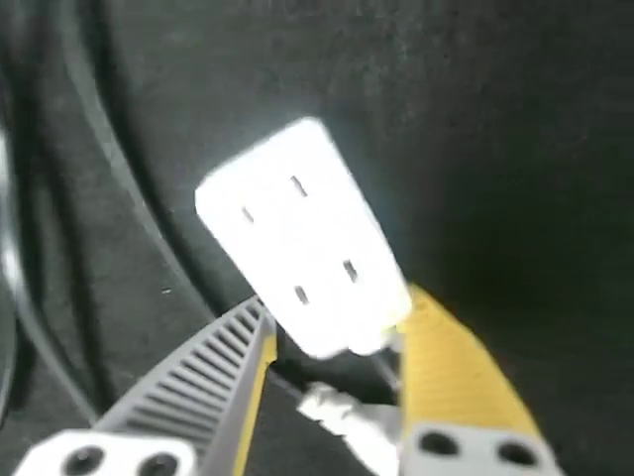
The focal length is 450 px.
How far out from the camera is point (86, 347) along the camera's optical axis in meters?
0.121

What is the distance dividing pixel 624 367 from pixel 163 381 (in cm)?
11.6

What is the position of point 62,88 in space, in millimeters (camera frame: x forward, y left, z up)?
(96, 52, 31)

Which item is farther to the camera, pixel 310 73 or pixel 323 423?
pixel 323 423

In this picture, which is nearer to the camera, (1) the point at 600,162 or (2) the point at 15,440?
(1) the point at 600,162

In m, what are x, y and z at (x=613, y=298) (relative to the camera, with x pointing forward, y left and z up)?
(0.111, -0.075, -0.016)

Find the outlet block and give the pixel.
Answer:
(297, 248)

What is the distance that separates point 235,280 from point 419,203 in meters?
0.048

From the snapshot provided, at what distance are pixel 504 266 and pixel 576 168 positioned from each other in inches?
1.05

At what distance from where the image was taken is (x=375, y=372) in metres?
0.121

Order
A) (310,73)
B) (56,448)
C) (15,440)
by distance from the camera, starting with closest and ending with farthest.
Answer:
1. (56,448)
2. (310,73)
3. (15,440)

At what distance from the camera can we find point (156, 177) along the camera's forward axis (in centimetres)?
10.3

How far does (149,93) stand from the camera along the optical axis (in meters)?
0.096

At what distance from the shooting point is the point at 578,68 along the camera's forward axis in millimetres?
91

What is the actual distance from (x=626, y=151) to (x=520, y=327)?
4.7 centimetres

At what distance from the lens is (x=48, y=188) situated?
10.5 cm

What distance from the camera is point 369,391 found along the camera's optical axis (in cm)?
12.3

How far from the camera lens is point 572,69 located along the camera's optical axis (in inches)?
3.61
